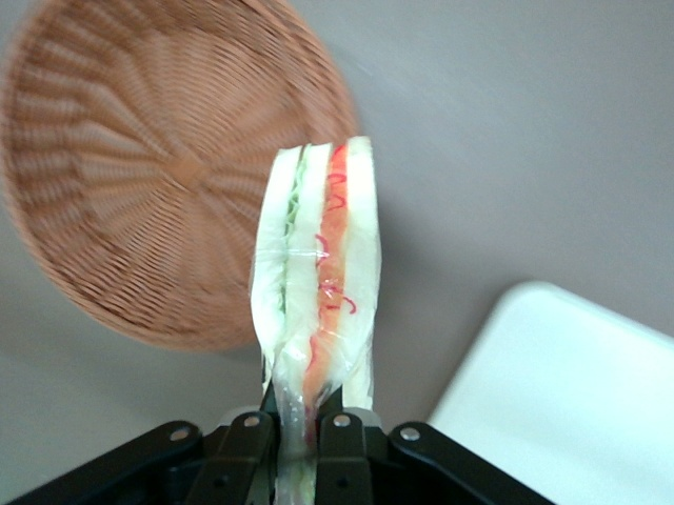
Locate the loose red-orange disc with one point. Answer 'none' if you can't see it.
none

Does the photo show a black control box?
no

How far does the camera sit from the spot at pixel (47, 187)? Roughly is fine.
35 centimeters

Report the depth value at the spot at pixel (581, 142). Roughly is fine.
32 centimeters

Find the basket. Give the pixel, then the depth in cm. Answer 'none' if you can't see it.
(158, 158), 35 centimeters

